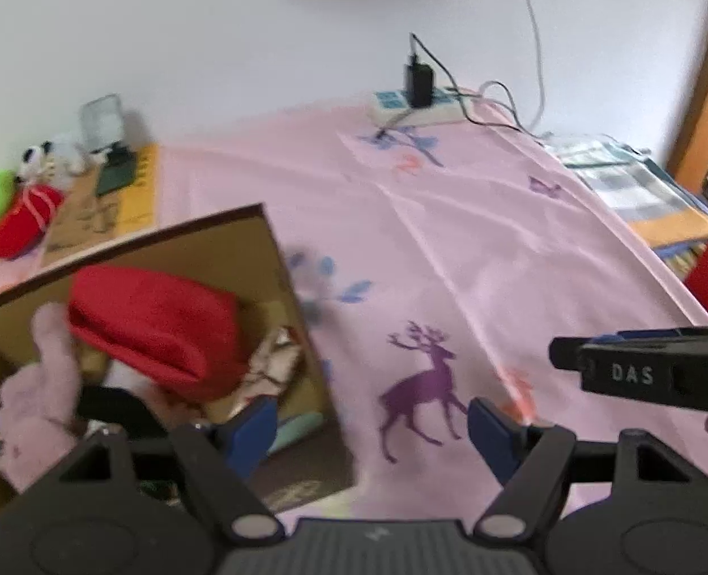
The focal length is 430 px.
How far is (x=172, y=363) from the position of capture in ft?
0.863

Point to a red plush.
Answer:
(25, 219)

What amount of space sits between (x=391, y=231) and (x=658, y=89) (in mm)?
1061

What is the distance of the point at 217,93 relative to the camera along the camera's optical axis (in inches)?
24.29

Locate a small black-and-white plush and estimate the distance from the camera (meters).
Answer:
(36, 157), 0.499 meters

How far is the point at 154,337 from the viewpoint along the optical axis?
0.858 ft

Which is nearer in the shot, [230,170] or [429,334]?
[429,334]

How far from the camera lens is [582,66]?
774 mm

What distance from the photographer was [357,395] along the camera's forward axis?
326mm

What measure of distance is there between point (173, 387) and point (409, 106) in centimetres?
53.4

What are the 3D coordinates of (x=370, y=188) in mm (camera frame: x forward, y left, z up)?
(514, -20, 123)

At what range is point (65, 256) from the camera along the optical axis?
17.80 inches

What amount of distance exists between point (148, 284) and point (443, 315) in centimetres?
25.1

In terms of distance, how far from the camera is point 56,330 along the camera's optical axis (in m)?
0.264

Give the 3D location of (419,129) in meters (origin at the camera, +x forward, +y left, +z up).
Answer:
(0.623, -0.100, 0.248)

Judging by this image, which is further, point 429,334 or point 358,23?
point 358,23

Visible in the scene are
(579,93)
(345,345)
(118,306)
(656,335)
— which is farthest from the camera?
(579,93)

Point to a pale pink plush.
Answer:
[36, 400]

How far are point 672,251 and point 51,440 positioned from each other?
0.832m

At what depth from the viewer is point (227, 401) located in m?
0.313

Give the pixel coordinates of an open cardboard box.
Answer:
(277, 267)

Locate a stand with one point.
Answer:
(107, 140)
